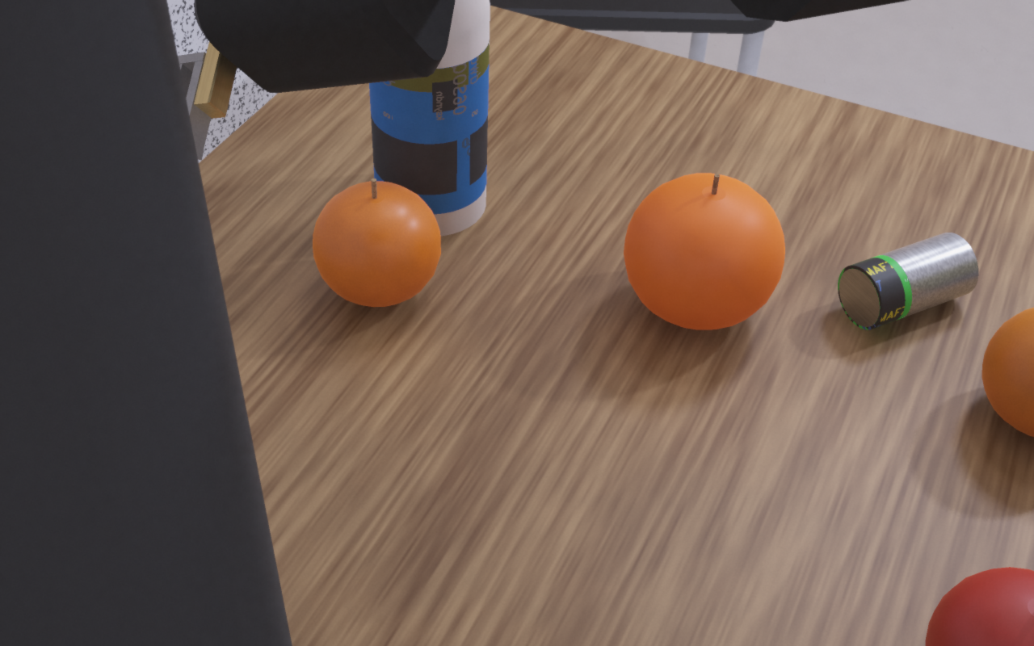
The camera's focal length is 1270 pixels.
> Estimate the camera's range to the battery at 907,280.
The distance from the camera to the battery at 907,280 is 61.2 cm.
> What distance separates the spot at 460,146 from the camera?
The distance from the camera to the spot at 460,146 is 63.7 cm.
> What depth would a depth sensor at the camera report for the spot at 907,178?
Seen from the camera, the spot at 907,178 lies at a depth of 72.2 cm.
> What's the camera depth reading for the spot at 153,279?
From the viewpoint of this photo, the spot at 153,279 is 17.0 cm away.
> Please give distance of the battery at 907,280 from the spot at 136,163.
The distance from the battery at 907,280 to the spot at 136,163 is 50.7 cm.
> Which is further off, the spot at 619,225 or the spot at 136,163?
For the spot at 619,225 versus the spot at 136,163, the deeper object is the spot at 619,225.
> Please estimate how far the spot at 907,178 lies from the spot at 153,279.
The spot at 907,178 and the spot at 153,279 sit about 62.0 cm from each other.
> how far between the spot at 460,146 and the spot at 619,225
distance from the spot at 460,146 to the spot at 619,225 is roughly 10.2 cm
